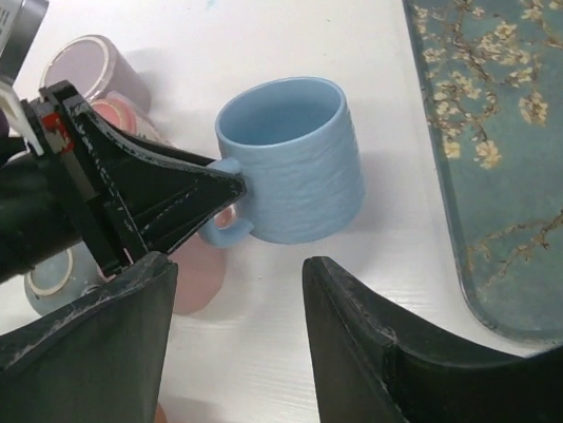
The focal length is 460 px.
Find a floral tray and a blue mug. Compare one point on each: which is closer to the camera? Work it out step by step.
Floral tray: pixel (555, 37), depth ≈ 39.8 cm
Blue mug: pixel (284, 129), depth ≈ 35.6 cm
Compare the depths: 35.6 < 39.8
Closer: blue mug
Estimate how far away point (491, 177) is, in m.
0.38
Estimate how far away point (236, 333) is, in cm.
42.0
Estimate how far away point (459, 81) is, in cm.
41.8
